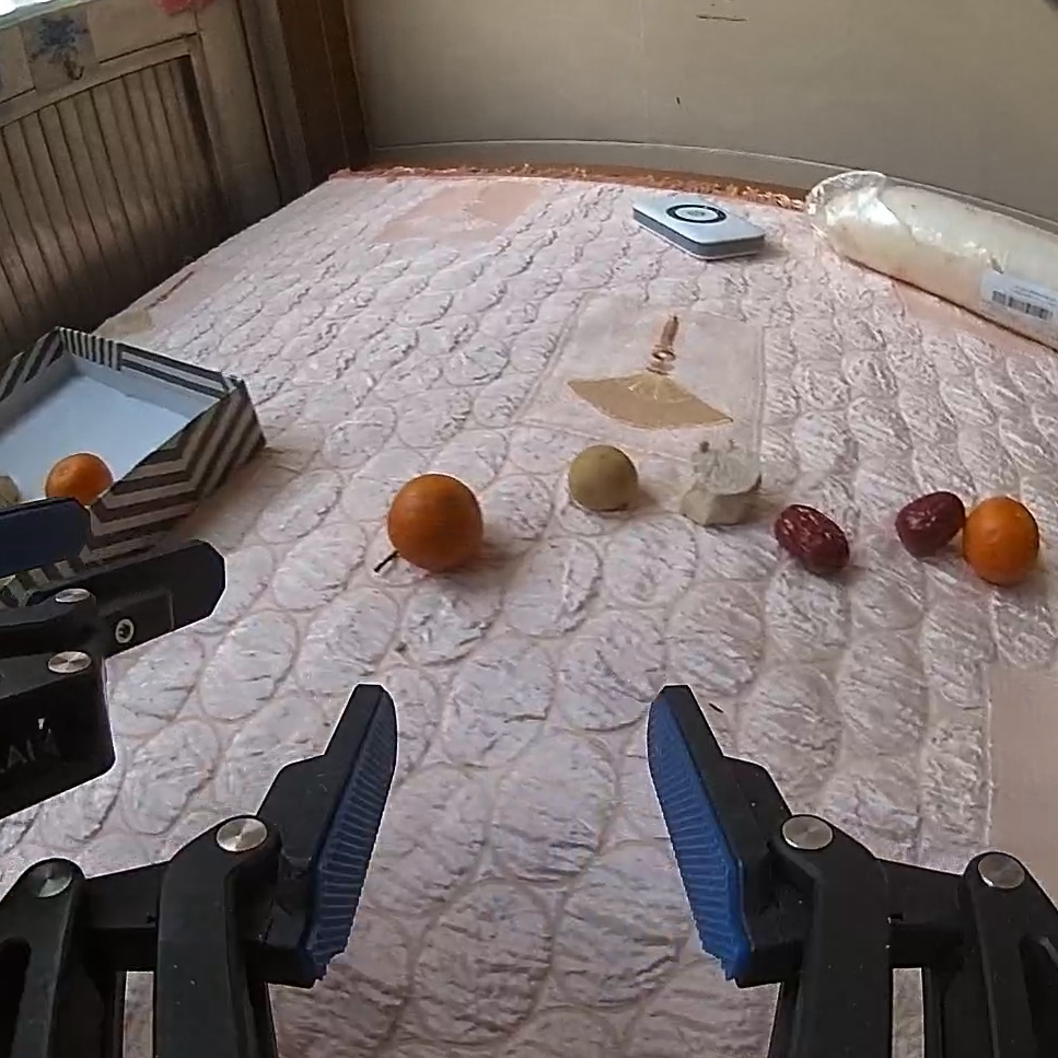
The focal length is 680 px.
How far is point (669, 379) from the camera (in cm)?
30.7
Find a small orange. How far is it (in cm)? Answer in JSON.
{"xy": [1000, 534], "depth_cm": 19.2}
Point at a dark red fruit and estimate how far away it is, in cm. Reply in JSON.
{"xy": [806, 530], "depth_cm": 21.3}
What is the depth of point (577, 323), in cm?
35.0
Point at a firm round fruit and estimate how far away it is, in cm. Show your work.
Pixel: (436, 514)
Edges: (434, 474), (434, 571)
Span in pixels = 571 - 474 = 97 px
True span ≈ 3.2 cm
Depth = focal length × true span / span in pixels = 680 × 3.2 / 97 = 22.4 cm
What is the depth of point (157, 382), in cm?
31.5
